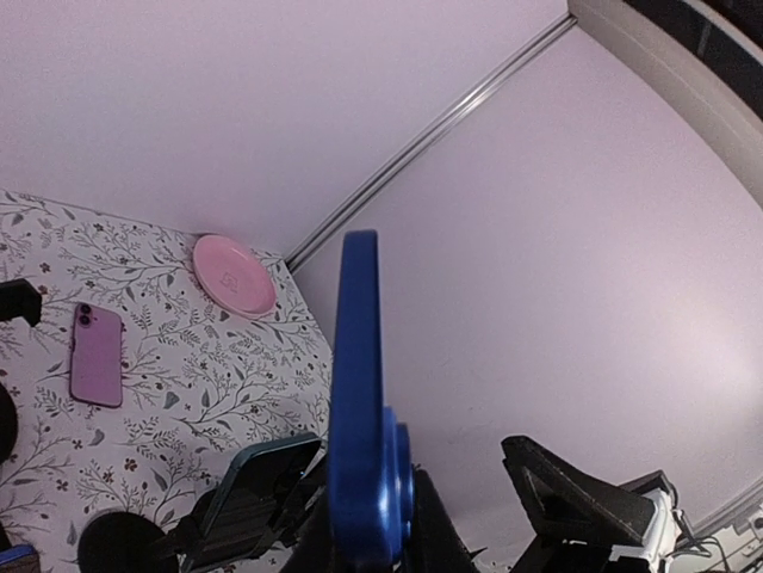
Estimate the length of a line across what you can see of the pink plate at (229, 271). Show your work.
True size ~ 19.2 cm
Edge pixels: (199, 239), (263, 313)
Size in pixels = sqrt((263 - 199)**2 + (313 - 239)**2) = 98 px
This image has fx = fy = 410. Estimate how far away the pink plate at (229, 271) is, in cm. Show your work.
Distance from the camera = focal length * true size / size in pixels = 410 * 19.2 / 98 = 80.3 cm
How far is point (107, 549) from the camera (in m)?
0.280
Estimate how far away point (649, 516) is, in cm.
13.0
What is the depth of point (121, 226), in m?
0.605
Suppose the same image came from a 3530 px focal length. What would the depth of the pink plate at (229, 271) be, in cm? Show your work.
Distance from the camera = focal length * true size / size in pixels = 3530 * 19.2 / 98 = 691.6 cm
